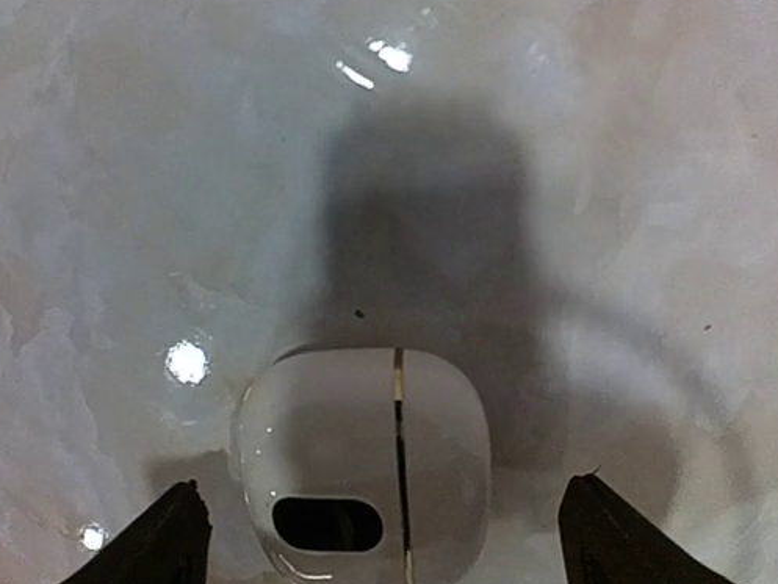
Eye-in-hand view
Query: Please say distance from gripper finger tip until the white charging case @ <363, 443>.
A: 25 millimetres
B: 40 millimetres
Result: A
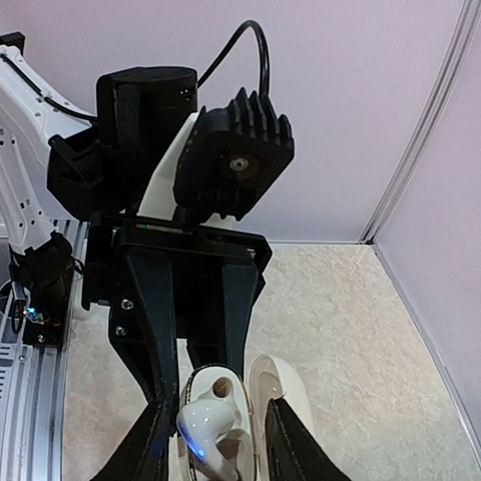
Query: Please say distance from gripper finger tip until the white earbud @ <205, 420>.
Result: 8 millimetres
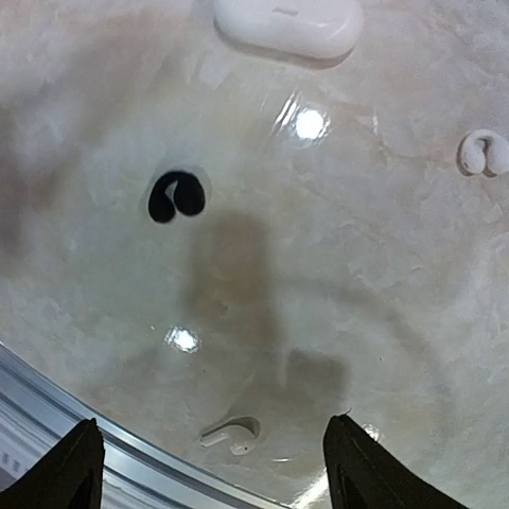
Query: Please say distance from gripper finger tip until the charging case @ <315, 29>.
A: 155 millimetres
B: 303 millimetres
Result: A
